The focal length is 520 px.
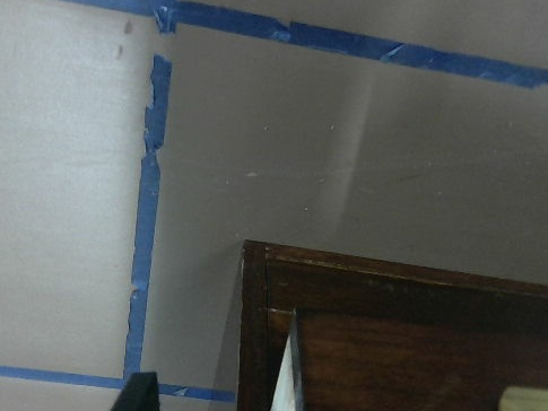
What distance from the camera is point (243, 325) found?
223 millimetres

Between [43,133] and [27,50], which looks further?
[43,133]

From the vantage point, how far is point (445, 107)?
0.26m

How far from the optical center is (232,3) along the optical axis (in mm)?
228

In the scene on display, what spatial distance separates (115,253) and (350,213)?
131 mm

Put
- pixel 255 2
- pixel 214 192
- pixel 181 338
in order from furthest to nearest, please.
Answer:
pixel 181 338 > pixel 214 192 > pixel 255 2

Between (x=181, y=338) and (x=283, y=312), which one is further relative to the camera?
(x=181, y=338)

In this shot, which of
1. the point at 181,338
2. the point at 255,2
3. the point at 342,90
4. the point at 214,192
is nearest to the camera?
the point at 255,2

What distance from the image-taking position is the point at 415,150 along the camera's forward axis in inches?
10.46

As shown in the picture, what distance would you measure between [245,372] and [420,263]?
0.14m

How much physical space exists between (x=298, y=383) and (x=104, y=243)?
144mm

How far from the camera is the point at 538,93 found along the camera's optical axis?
0.827 ft

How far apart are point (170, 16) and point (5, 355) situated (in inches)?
9.22

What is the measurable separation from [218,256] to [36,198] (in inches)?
3.95

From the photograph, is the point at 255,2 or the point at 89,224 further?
the point at 89,224

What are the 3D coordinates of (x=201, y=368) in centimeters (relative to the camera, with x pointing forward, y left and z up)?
(33.6, 4.6, -10.4)

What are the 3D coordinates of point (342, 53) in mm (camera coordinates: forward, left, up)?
(240, -32, 70)

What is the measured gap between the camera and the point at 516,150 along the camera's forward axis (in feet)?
0.88

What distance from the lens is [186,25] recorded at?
23.2cm

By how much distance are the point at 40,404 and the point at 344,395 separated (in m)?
0.24

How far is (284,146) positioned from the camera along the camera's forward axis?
0.26 m

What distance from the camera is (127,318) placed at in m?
0.31

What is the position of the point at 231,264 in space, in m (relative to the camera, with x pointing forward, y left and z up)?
(0.297, 0.024, -0.034)
